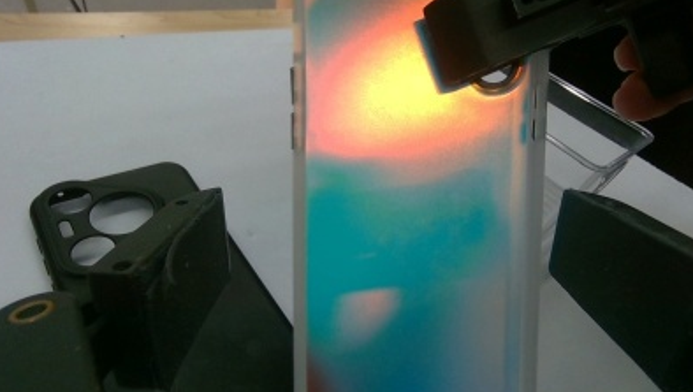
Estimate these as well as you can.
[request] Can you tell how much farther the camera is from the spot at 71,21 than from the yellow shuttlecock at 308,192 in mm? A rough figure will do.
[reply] This photo doesn't show any yellow shuttlecock.
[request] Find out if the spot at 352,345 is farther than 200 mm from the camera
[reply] No.
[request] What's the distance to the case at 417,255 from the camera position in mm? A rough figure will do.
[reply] 114 mm.
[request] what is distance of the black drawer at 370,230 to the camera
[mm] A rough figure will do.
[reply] There isn't a black drawer in this view.
